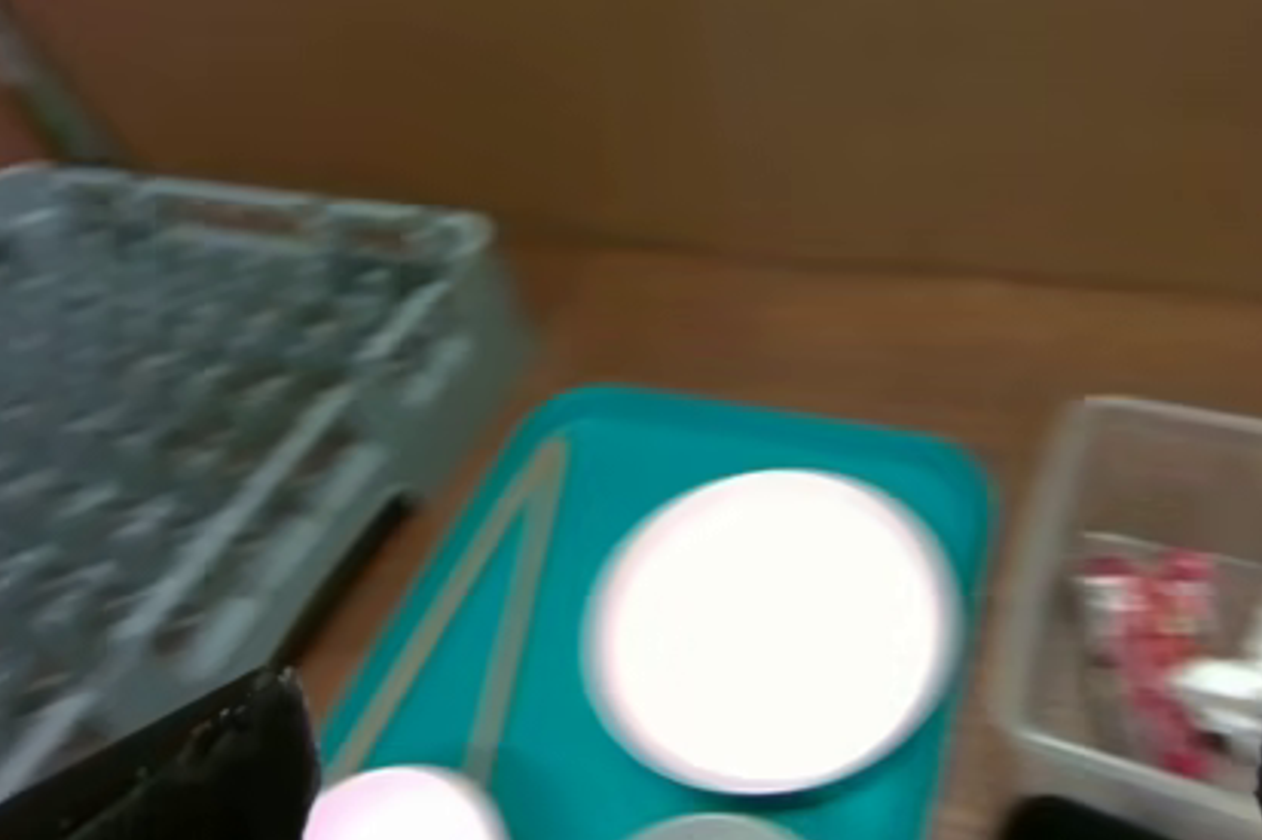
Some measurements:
Question: Tell me how wide the white bowl at pixel [774, 609] is. Give it in millimetres. Roughly is fine. Leave out the unit.
Answer: 193

Question: Is the white bowl at pixel [774, 609] nearer to the camera than the teal tray at pixel [652, 441], or the other way round?
Answer: white bowl

